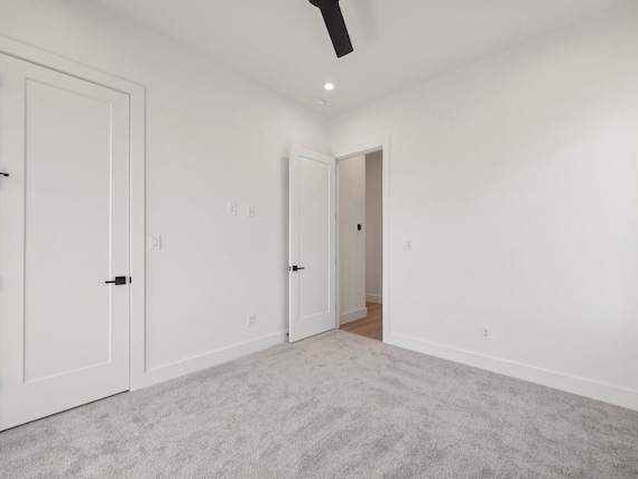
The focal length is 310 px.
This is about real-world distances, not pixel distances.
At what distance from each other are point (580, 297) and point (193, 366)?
125 inches

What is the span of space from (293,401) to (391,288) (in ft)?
5.40

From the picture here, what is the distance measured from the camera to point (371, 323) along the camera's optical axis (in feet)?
13.9

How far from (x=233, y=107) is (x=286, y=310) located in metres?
2.23

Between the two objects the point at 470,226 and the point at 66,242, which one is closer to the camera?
the point at 66,242

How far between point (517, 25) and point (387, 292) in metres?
2.60

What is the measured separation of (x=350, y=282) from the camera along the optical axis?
4.51m

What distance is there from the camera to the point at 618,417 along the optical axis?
192 centimetres

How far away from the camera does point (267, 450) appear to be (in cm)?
170

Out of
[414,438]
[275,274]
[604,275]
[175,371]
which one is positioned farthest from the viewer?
[275,274]

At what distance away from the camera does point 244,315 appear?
3.15m

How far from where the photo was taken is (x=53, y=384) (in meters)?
2.09

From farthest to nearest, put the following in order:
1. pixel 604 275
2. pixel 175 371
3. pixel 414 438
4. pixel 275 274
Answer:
pixel 275 274, pixel 175 371, pixel 604 275, pixel 414 438

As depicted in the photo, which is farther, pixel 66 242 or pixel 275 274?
pixel 275 274

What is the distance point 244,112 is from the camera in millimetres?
3169

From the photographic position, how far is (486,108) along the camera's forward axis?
270 cm

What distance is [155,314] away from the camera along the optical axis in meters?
2.54

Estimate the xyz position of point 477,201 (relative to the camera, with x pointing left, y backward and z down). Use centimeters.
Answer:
(-145, -275, -35)

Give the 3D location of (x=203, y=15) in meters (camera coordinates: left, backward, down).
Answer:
(0.85, -2.30, -1.66)

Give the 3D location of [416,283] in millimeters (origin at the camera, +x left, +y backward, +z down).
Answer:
(-1026, -3172, 457)

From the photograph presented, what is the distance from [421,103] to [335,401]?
2895mm

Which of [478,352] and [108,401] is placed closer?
[108,401]

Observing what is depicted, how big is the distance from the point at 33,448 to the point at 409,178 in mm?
3447
